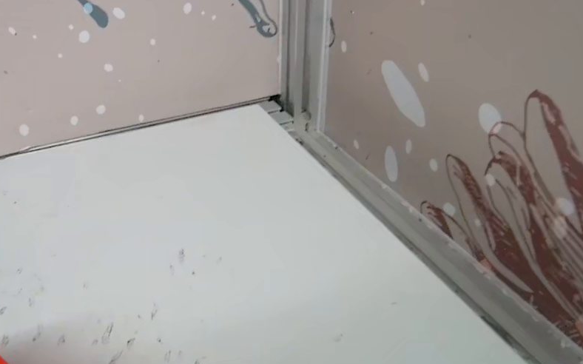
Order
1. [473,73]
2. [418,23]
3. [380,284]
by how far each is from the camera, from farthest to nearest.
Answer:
[418,23]
[473,73]
[380,284]

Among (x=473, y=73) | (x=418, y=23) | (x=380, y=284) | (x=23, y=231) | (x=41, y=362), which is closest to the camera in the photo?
(x=41, y=362)

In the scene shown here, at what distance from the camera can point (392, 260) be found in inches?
12.82

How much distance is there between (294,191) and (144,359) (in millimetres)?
176

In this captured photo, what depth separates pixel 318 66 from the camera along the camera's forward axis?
1.771 feet

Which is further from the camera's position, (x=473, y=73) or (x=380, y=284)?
(x=473, y=73)

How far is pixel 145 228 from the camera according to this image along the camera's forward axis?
341 mm

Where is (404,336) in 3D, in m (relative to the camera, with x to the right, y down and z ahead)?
(0.056, 0.077, 0.276)

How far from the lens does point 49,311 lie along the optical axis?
0.893 feet

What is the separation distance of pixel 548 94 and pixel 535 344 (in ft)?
0.440

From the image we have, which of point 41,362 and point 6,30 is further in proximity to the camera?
point 6,30

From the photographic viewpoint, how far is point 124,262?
0.311m

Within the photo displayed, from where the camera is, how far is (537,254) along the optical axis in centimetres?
35.2

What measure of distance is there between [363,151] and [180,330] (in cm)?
29.0

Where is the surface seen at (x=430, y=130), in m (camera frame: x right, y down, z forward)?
(0.102, -0.036, 0.418)

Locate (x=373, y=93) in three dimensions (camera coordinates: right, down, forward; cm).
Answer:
(6.7, -7.2, 47.5)

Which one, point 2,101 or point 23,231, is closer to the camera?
point 23,231

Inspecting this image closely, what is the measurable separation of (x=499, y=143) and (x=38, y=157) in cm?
36.2

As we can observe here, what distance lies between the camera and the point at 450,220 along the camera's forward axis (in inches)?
16.45

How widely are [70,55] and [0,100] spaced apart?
80 mm

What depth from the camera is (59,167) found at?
1.329ft

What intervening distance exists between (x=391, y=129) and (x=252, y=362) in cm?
26.4

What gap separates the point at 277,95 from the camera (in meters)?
0.572
